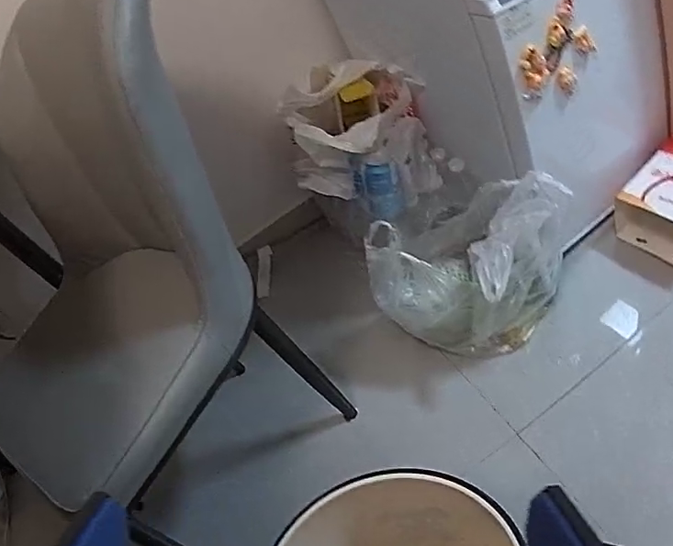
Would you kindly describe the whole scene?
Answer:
An upholstered chair with dark legs stands on a shiny tiled floor, near plastic bags gathered beside a white appliance. The appliance has small colourful decorations on its front, and part of a cardboard box shows at the right. A pale brown surface with a dark rim is partly visible at the bottom, between two blue and black gripper tips.
Compare the depth of the spot at pixel (354,104) and the grey chair at (132,222). Which is farther?
Answer:
the spot at pixel (354,104)
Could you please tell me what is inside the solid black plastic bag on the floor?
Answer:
The bag is actually clear, not black.
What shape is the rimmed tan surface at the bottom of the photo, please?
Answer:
It appears to be round, though only part of it is in view.
